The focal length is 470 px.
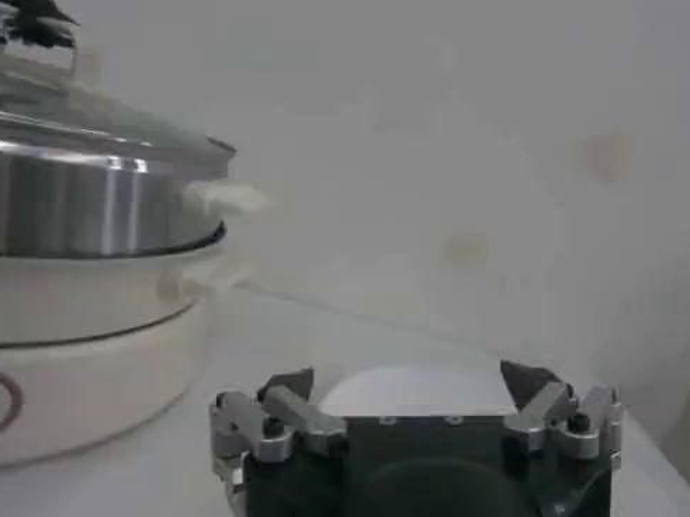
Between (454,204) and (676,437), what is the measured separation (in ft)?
1.63

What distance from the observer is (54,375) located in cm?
30.0

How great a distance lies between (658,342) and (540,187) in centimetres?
28.6

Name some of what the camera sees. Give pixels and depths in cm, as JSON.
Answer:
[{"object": "round shiny steel steamer", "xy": [63, 197], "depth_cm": 27.7}]

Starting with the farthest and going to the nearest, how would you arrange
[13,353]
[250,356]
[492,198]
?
[492,198]
[250,356]
[13,353]

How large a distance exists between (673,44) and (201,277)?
0.61 m

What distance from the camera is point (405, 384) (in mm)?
505

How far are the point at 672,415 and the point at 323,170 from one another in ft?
2.06

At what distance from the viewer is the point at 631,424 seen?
0.54 meters

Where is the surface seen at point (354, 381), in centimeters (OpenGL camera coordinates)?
(1.1, -12.7, -48.1)

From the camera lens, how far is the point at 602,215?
0.59 m

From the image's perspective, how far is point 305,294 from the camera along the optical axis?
2.262 ft

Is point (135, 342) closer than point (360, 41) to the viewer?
Yes

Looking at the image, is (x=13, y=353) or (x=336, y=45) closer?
(x=13, y=353)

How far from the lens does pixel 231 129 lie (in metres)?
0.67

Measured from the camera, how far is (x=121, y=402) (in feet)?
1.12

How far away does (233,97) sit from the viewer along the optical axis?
0.66m

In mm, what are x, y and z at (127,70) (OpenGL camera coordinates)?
(-301, 261, -681)
